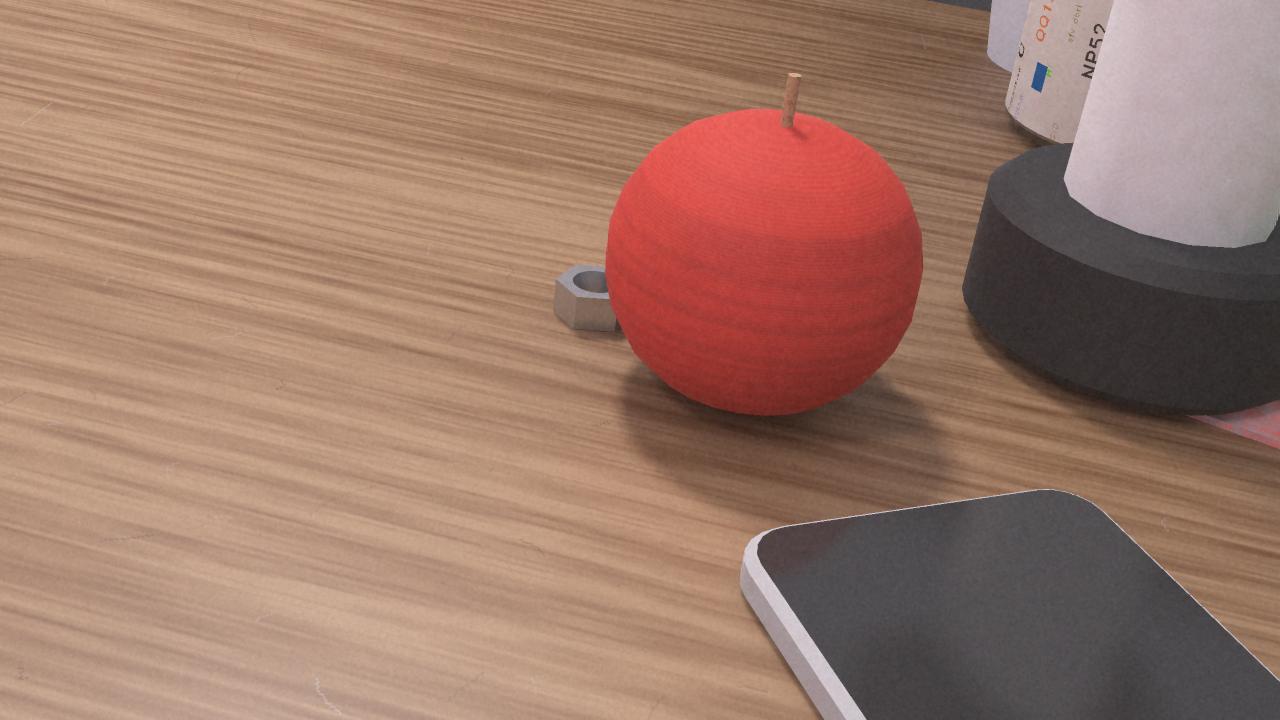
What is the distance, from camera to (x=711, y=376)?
10.55 inches

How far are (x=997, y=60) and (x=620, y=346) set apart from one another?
282mm

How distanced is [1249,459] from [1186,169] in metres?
0.063

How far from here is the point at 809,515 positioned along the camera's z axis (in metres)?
0.263

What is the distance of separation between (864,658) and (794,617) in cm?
1.3

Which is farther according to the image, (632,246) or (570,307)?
(570,307)

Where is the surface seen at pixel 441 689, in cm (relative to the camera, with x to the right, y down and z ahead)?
(-3.0, 5.0, 21.3)

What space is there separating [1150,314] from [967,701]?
0.387 feet

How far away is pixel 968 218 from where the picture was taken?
15.63 inches

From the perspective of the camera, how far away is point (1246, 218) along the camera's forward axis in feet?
0.986

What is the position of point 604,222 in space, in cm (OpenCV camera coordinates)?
(-0.9, -3.6, 36.7)

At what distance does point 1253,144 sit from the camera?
292mm

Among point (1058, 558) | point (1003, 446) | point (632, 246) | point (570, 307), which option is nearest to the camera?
point (1058, 558)

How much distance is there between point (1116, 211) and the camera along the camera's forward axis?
307 mm

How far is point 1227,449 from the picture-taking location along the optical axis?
0.990ft

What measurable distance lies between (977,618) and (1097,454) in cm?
8.0

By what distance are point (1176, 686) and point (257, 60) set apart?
0.337m

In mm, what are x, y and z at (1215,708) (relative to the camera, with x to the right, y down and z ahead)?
(89, 54, 217)

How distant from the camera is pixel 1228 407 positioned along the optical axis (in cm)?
30.5

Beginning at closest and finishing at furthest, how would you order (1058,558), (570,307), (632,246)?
1. (1058,558)
2. (632,246)
3. (570,307)

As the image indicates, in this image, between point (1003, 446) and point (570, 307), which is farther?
point (570, 307)

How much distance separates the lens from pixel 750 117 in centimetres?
27.6

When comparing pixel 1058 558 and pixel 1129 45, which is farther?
pixel 1129 45
